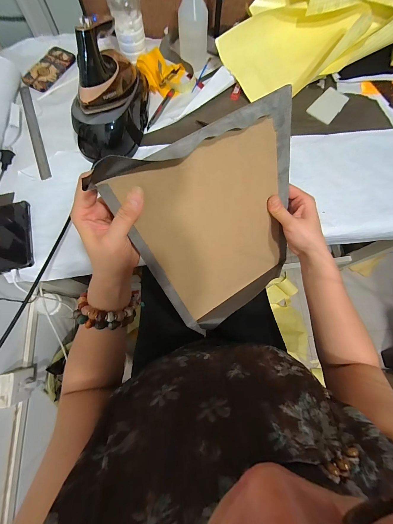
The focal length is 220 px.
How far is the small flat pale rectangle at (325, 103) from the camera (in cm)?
63.1
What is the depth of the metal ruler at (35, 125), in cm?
60.3
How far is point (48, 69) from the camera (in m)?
0.653
